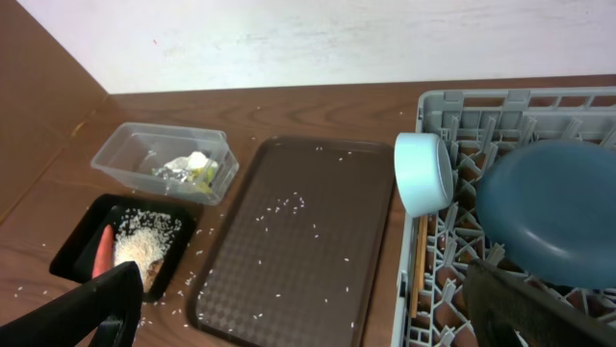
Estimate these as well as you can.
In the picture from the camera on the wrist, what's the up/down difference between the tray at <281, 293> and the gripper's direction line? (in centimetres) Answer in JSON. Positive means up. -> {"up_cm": -31.7}
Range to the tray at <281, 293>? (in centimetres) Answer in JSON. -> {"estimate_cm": 50.5}
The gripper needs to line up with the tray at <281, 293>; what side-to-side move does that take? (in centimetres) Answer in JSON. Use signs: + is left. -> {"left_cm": 4.0}
